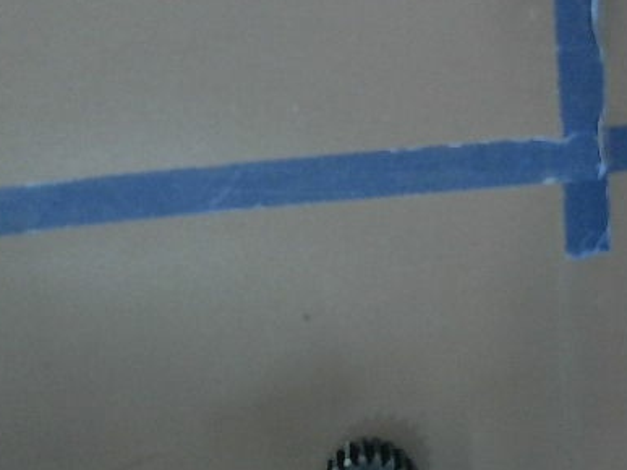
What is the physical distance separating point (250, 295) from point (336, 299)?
0.062ft

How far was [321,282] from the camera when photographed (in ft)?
0.54

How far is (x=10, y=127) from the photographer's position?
16.5cm

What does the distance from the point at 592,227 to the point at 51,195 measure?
11.7 cm

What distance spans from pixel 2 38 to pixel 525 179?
11.4cm

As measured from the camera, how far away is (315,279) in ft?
0.54

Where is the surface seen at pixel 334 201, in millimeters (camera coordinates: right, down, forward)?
(5, -7, 163)

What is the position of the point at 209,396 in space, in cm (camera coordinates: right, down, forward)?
(-2.3, 3.6, 16.9)

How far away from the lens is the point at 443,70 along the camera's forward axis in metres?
0.16

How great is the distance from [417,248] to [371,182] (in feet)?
0.06

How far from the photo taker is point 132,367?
0.17 meters

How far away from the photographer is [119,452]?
0.563 ft

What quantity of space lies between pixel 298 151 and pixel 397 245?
0.03m

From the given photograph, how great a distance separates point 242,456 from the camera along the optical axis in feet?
0.56

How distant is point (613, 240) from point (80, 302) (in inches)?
4.64

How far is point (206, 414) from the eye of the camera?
17.0 centimetres

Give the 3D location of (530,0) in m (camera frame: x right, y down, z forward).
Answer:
(0.045, -0.049, 0.157)

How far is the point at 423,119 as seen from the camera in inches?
6.33
